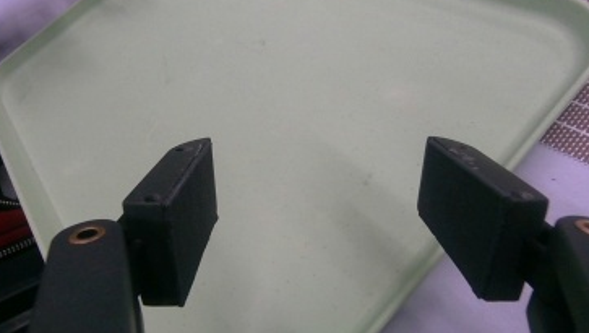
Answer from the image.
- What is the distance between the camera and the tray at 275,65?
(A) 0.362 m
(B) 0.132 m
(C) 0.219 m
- C
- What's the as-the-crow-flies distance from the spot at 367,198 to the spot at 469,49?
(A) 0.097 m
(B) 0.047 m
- A
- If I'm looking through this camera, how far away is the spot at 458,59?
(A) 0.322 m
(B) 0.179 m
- B
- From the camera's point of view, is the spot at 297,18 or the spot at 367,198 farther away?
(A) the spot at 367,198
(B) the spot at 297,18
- B
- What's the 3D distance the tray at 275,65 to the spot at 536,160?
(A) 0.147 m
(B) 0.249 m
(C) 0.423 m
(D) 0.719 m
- A
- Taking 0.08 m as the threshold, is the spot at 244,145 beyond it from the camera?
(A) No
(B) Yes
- B
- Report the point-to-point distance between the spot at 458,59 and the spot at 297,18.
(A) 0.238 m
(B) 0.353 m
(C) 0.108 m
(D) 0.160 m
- C
